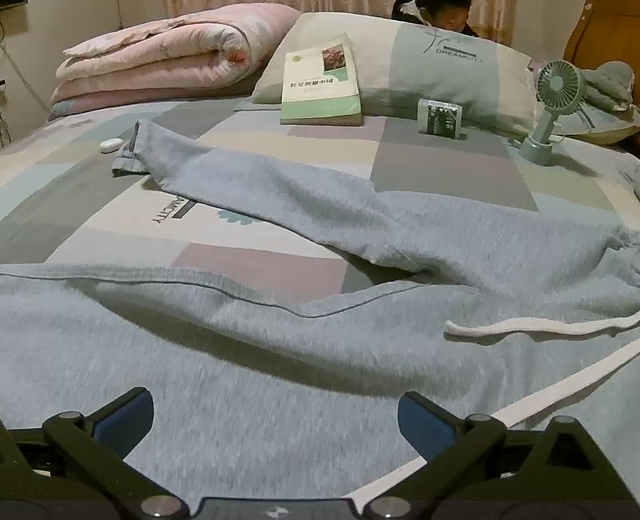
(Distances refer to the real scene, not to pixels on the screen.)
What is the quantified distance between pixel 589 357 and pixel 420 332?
0.145 m

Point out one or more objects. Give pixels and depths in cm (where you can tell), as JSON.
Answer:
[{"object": "white drawstring", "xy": [557, 326], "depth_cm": 26.3}, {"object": "pillow", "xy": [442, 70], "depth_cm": 74.5}, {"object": "folded pink quilt", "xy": [170, 65], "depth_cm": 100.9}, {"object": "person", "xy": [439, 2], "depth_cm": 112.9}, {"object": "white earbud case", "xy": [111, 144]}, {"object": "book", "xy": [322, 83], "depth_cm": 78.5}]

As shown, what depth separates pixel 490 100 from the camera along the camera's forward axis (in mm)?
711

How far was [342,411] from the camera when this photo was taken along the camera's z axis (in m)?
0.237

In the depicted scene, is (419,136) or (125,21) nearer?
(419,136)

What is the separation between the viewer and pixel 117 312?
1.029 ft

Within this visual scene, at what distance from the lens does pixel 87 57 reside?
1055 mm

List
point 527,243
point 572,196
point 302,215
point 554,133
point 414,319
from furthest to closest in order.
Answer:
point 554,133 > point 572,196 > point 302,215 > point 527,243 > point 414,319

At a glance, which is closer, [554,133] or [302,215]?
[302,215]

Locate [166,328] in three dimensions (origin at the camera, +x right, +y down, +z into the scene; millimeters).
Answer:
(-125, 55, 296)

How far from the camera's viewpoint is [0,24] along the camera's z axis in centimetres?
117.5

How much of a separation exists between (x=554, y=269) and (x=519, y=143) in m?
0.449

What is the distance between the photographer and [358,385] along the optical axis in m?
0.249

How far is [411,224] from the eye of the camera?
1.249 feet

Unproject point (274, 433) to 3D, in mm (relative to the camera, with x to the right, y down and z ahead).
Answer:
(-27, 108, 224)

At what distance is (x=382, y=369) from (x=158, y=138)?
47.8cm

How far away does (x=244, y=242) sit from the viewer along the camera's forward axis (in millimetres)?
406

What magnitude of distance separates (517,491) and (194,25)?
1.183 m
